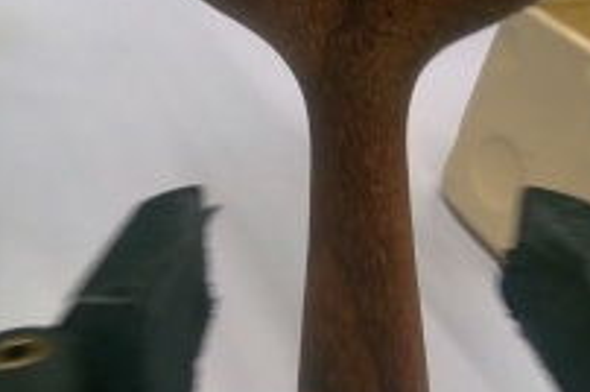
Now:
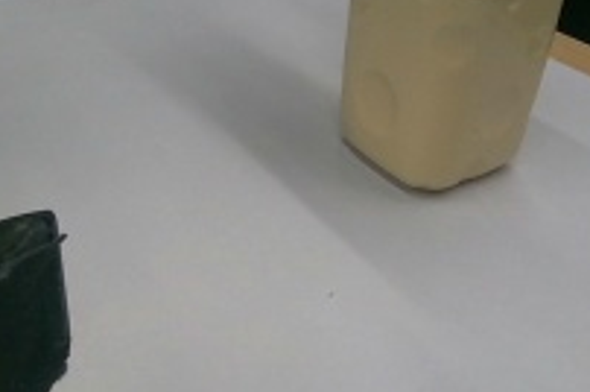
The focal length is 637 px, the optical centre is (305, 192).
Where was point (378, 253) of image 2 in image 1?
[478, 348]
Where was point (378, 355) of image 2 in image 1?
out of view
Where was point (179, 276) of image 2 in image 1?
[258, 345]
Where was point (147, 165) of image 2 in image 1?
[226, 193]
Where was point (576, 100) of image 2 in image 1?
out of view
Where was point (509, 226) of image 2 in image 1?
out of view
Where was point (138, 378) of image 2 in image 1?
out of view
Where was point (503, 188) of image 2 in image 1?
out of view
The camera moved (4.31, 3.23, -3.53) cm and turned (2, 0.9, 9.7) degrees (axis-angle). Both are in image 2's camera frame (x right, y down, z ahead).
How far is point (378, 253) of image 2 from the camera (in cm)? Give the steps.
Same point in image 1: (478, 348)
Lens distortion: small
Corrected for the turn = (478, 348) rotated by (-2, -0.9, -9.7) degrees = (494, 340)
Disparity in x = 494 - 378 = 116 px
Pixels from centre = 494 - 305 = 189 px
Depth = (focal length × move right - pixels from centre × move ahead) / disparity = (637 × 4.31 - 189 × (-3.53)) / 116 = (2745.47 - (-667.17)) / 116 = 3412.64 / 116 = 29.4 cm
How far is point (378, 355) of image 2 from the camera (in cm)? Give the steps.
Same point in image 1: out of view, so can't triangulate
Depth ≈ 24.3 cm
